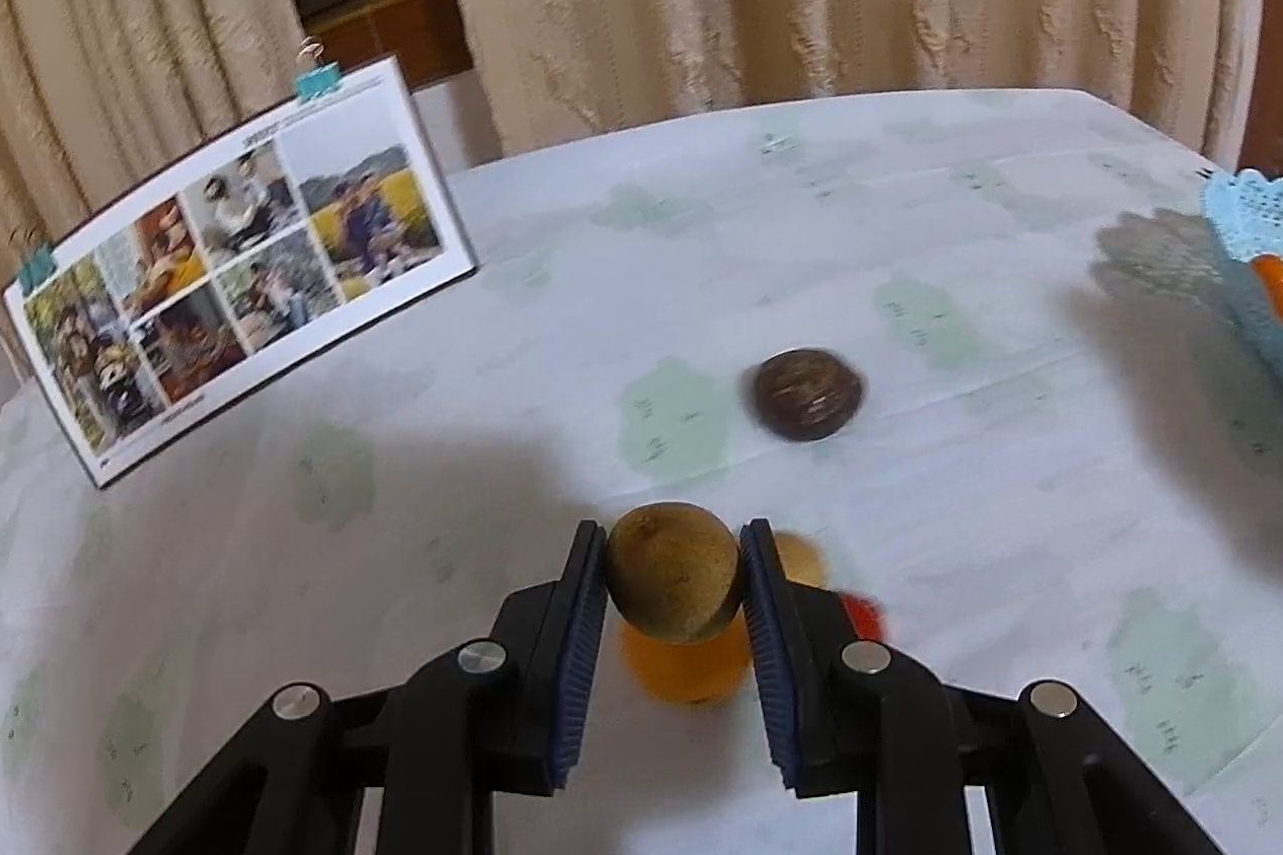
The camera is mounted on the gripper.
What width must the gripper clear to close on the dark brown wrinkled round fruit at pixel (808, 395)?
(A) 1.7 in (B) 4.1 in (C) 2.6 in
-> (A) 1.7 in
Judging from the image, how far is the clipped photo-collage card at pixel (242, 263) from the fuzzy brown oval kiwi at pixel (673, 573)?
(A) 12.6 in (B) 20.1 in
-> (A) 12.6 in
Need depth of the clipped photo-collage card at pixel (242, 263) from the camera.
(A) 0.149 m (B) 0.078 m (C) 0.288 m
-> (C) 0.288 m
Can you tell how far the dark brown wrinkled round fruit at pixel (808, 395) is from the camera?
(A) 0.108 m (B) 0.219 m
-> (B) 0.219 m
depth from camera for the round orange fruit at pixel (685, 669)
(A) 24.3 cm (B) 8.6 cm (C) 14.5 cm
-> (C) 14.5 cm
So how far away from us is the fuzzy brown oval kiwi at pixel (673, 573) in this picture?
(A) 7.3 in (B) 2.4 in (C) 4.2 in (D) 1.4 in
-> (C) 4.2 in
